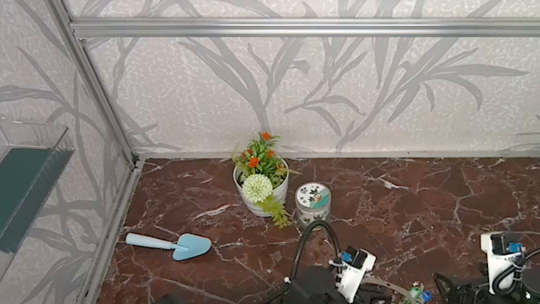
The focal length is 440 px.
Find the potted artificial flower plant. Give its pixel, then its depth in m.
(260, 175), 0.989 m
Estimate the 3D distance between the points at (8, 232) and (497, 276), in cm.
70.8
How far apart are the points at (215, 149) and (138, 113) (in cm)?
22.3
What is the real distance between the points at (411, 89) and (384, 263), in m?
0.451
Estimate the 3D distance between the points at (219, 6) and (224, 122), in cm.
32.3
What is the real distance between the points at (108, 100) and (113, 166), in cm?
19.5
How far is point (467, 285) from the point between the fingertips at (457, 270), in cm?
9.8
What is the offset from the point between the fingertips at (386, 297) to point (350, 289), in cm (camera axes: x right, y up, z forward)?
-7.5, 3.0, -7.3
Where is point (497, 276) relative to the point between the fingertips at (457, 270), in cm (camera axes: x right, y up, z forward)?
2.2, 1.2, -12.3
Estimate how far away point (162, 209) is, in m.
1.130
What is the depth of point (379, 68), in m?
1.081
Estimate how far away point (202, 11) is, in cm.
96.3
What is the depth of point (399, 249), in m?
1.052
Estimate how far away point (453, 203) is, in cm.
114.2
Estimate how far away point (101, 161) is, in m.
1.150
